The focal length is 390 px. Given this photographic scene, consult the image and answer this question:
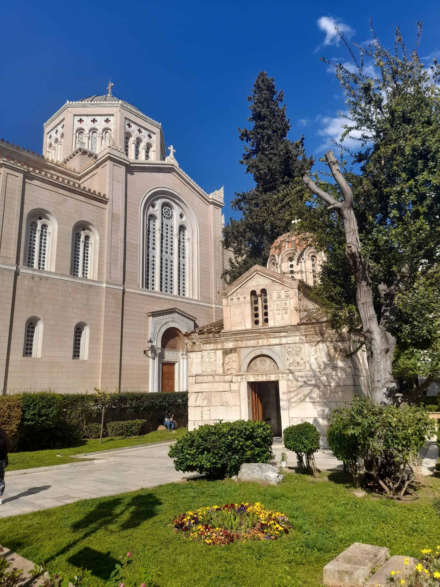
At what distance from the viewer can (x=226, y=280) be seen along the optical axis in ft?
108

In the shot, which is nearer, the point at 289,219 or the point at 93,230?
the point at 289,219

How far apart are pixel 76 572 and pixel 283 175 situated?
29236 mm

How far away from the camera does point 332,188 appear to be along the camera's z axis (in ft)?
38.2

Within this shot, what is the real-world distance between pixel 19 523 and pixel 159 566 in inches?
115

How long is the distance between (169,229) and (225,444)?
2383 centimetres

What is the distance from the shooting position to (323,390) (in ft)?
46.1

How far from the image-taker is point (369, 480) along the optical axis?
319 inches

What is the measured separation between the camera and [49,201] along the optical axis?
76.4 feet

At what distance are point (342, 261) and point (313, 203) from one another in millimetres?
2164

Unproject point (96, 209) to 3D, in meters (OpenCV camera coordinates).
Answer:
(-8.07, -5.50, 25.56)

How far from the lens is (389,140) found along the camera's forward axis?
11.5 meters

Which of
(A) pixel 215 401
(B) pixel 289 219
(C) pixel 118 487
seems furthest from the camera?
(A) pixel 215 401

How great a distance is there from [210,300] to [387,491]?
24.7m

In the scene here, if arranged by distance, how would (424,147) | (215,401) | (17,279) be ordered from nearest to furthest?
1. (424,147)
2. (215,401)
3. (17,279)

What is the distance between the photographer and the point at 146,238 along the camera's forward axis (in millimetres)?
28391

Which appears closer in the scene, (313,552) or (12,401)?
(313,552)

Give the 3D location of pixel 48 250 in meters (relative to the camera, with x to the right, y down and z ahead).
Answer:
(-10.12, -2.53, 23.06)

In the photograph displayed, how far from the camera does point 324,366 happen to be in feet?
46.4

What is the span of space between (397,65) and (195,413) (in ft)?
45.5

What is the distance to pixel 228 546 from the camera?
5.07 m

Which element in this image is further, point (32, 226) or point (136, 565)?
point (32, 226)

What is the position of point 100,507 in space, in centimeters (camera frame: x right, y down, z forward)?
(-208, 373, 682)
